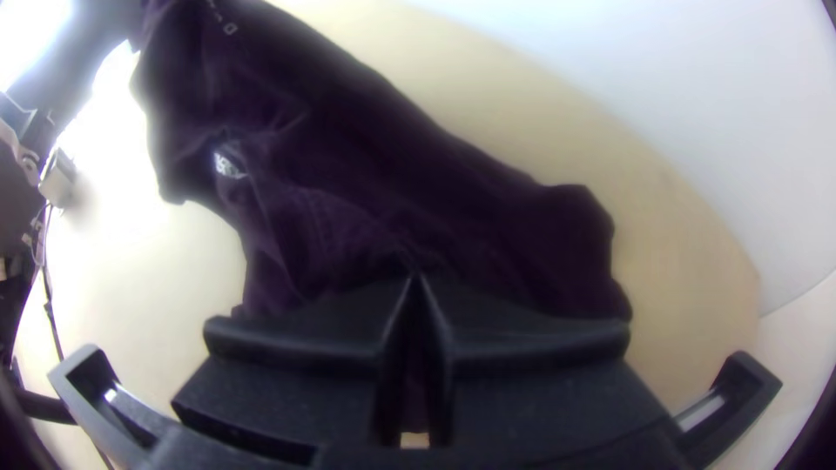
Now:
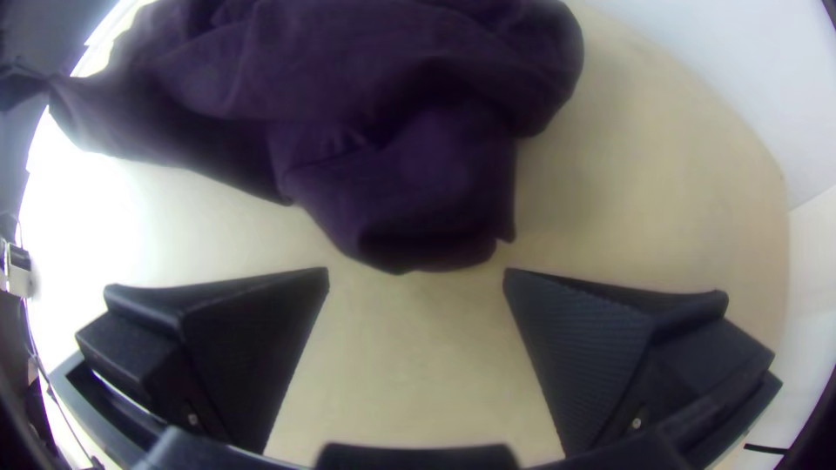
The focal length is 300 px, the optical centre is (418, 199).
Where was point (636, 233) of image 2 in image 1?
[643, 288]
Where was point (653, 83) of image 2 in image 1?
[668, 200]
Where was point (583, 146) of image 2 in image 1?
[621, 233]
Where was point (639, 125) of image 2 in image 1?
[654, 226]
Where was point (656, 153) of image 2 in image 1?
[661, 245]
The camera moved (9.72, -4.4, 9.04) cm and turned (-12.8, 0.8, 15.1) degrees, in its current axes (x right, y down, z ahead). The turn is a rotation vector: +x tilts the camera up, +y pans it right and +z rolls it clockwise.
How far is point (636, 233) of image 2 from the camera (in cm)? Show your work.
In image 1: (643, 288)
Lens distortion: too large to triangulate
Depth ≈ 14.3 cm
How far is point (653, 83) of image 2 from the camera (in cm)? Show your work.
In image 1: (668, 200)
Lens distortion: too large to triangulate
Depth ≈ 18.1 cm
